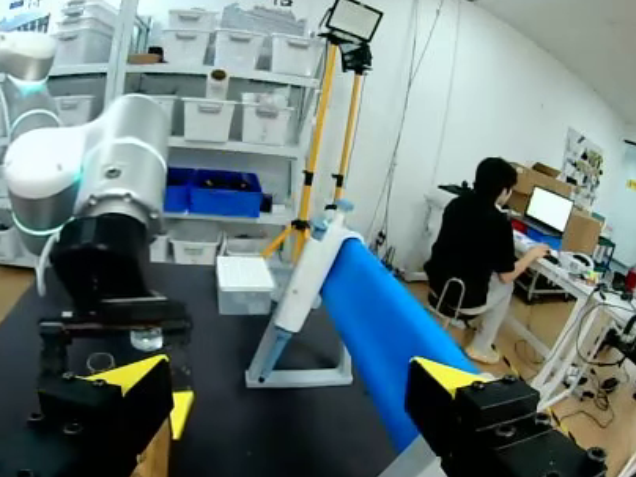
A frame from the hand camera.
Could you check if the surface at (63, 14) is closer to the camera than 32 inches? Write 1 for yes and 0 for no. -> 0
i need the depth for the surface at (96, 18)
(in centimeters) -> 127.4 centimeters
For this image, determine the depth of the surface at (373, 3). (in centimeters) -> 210.2 centimeters
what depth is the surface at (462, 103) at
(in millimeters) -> 2594 millimeters
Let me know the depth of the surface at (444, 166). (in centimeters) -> 276.2 centimeters
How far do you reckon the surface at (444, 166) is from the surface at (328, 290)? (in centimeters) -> 277.4 centimeters
